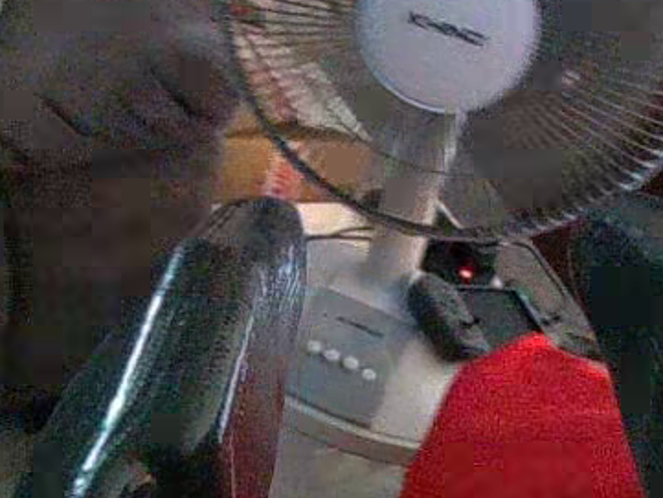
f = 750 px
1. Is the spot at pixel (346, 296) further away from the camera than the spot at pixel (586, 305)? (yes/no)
Yes
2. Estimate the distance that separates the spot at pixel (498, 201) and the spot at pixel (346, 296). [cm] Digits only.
25
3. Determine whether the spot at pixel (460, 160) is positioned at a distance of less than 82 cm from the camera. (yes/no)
Yes
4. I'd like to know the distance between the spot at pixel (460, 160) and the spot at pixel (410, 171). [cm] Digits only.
4
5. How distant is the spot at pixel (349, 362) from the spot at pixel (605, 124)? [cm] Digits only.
32
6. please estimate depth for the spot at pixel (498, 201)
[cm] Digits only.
53
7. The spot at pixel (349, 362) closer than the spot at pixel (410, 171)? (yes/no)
No
